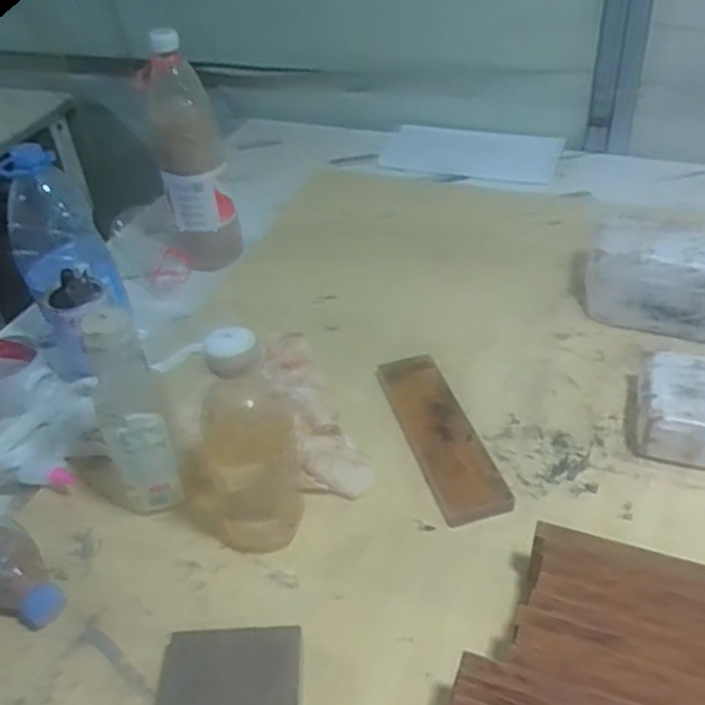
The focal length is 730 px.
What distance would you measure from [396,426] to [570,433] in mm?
173

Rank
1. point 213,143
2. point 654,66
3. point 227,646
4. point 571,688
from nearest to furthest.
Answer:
point 571,688 → point 227,646 → point 213,143 → point 654,66

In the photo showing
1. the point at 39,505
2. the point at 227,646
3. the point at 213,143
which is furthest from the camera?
the point at 213,143

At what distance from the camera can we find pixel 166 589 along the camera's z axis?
61.5 cm

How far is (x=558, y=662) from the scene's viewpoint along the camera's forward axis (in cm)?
48.0

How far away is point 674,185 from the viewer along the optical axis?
1124mm

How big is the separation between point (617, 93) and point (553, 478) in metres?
0.74

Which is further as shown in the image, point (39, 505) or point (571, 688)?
point (39, 505)

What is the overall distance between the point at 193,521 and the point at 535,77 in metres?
1.08

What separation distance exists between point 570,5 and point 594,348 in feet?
2.61

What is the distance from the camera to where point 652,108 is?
1139 millimetres

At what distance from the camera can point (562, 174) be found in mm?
1176

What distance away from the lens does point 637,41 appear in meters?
1.10

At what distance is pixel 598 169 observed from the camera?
1.18m

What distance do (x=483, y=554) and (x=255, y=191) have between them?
831 millimetres

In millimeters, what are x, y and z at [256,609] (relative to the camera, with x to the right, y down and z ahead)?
(-79, 210, 597)

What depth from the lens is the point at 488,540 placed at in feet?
2.07

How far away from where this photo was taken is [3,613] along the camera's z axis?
0.59 metres

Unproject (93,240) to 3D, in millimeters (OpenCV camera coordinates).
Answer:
(-305, -132, 860)

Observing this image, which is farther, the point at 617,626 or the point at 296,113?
the point at 296,113

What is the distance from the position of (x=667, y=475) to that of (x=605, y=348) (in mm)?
186

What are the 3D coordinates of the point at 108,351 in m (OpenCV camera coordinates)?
(-0.197, 0.000, 0.590)

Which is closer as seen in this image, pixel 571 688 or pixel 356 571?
pixel 571 688
